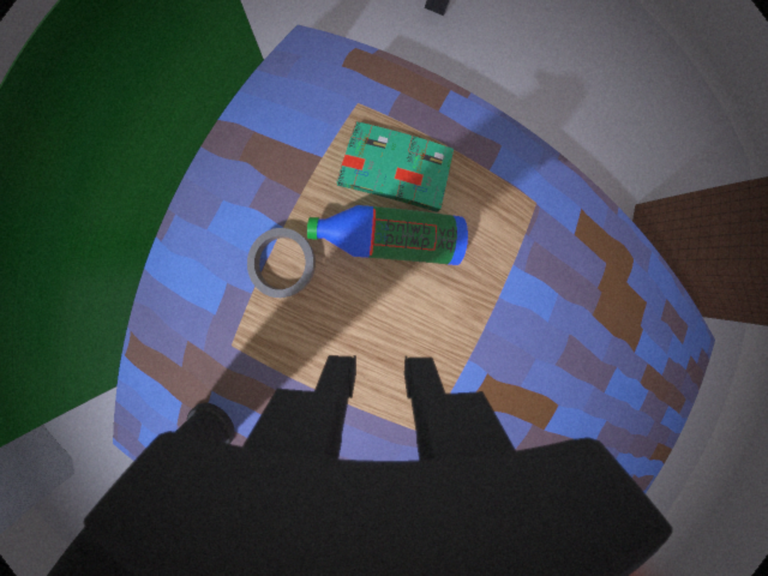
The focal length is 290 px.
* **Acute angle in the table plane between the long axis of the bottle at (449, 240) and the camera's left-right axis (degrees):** 4°
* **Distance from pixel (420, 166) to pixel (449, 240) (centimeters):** 13 cm
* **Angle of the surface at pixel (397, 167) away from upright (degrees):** 90°
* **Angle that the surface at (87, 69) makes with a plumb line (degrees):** 0°
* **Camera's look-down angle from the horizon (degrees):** 84°
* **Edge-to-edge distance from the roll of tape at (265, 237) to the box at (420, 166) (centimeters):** 9 cm
